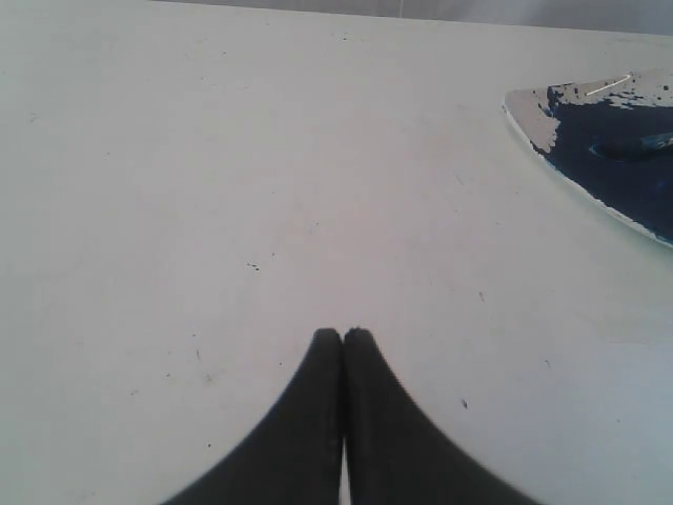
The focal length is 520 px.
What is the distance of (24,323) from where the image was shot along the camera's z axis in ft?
0.923

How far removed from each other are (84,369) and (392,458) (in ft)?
0.786

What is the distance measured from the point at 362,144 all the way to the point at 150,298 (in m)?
0.222

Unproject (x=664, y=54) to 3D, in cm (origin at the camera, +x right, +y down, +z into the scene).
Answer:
(40.9, -21.8, 65.1)

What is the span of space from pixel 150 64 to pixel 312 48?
17.2cm

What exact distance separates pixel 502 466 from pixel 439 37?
51.7 centimetres

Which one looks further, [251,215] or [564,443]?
[251,215]

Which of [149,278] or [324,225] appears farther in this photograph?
[324,225]

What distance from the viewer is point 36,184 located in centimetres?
36.8

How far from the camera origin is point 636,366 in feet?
0.960

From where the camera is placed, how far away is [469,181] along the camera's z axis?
415 mm

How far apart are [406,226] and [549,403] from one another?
146 millimetres

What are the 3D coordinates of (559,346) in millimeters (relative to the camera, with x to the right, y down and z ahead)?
(129, 67, 300)

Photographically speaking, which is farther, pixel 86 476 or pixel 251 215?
pixel 251 215

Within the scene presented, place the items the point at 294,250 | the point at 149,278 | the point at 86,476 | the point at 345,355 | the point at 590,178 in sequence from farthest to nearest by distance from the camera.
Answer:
1. the point at 590,178
2. the point at 294,250
3. the point at 149,278
4. the point at 86,476
5. the point at 345,355

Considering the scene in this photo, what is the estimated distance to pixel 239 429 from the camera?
0.247 meters

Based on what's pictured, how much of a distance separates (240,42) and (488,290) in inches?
15.64

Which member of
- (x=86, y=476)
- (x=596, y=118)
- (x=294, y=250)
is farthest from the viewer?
(x=596, y=118)

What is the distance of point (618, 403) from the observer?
0.274 metres

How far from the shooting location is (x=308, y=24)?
62.5 centimetres

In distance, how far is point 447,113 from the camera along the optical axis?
49.4 centimetres

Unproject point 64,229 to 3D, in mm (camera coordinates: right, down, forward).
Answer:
(-174, 0, 336)

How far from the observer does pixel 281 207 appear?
37.1cm
